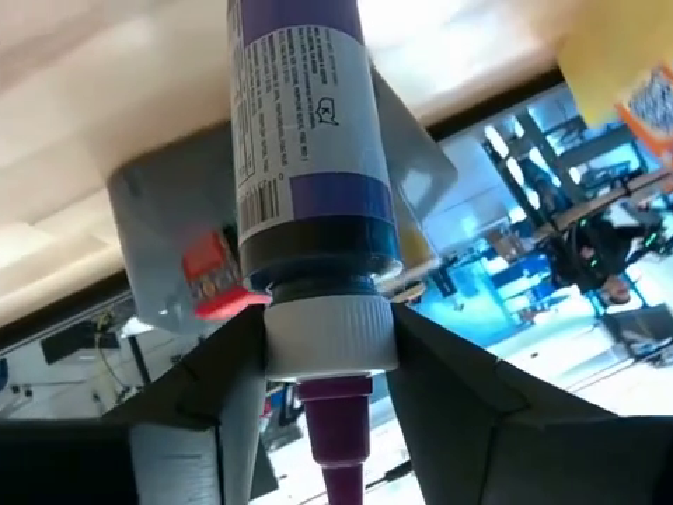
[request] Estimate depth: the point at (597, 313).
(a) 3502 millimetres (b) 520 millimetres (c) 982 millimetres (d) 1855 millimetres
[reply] (a) 3502 millimetres
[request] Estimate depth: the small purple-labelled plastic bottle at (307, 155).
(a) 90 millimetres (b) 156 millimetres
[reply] (a) 90 millimetres
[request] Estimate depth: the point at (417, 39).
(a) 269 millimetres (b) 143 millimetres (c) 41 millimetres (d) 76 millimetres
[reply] (a) 269 millimetres
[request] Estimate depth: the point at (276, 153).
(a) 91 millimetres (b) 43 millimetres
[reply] (a) 91 millimetres
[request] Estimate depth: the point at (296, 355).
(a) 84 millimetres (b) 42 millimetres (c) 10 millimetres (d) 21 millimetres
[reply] (a) 84 millimetres
